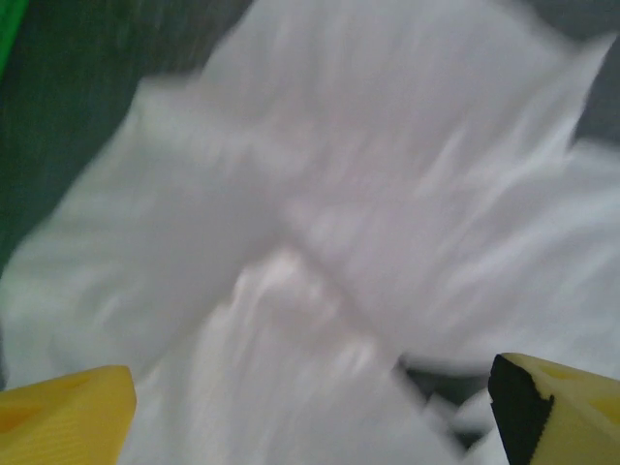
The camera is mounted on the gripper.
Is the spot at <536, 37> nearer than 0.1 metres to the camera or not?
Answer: No
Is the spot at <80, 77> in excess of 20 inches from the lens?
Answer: No
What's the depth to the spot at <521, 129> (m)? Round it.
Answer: Around 0.22 metres
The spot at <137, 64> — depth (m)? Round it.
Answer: Around 0.23 metres
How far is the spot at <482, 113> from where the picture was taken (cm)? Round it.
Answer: Around 22 centimetres
